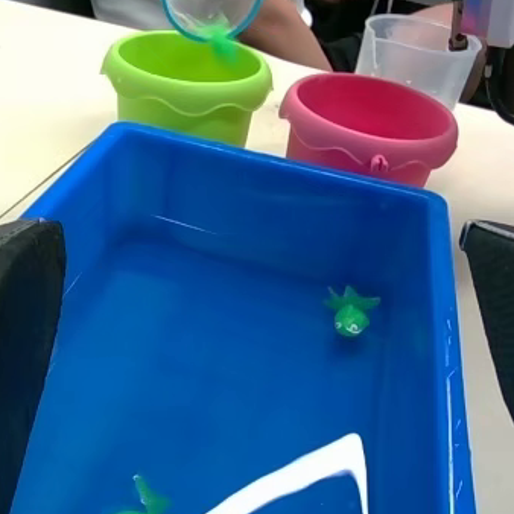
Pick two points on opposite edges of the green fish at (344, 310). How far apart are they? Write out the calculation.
True size ≈ 2.7 cm
Endpoints: (325, 302), (369, 320)
Apparent size = √((369 - 325)² + (320 - 302)²) = 48 px
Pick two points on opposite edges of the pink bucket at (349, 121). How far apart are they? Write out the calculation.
True size ≈ 10.5 cm
Endpoints: (282, 107), (454, 145)
Apparent size = √((454 - 282)² + (145 - 107)²) = 176 px
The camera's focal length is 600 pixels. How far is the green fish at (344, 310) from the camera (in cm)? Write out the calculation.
Depth = focal length × true size / apparent size = 600 × 2.7 / 48 = 33.8 cm
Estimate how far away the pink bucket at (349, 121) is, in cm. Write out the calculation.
Depth = focal length × true size / apparent size = 600 × 10.5 / 176 = 35.8 cm
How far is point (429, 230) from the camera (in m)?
0.293
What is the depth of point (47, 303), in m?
0.086
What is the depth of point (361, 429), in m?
0.268
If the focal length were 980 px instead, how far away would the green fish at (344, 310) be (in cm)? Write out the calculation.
Depth = focal length × true size / apparent size = 980 × 2.7 / 48 = 55.1 cm
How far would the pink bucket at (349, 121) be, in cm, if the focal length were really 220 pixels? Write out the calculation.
Depth = focal length × true size / apparent size = 220 × 10.5 / 176 = 13.1 cm
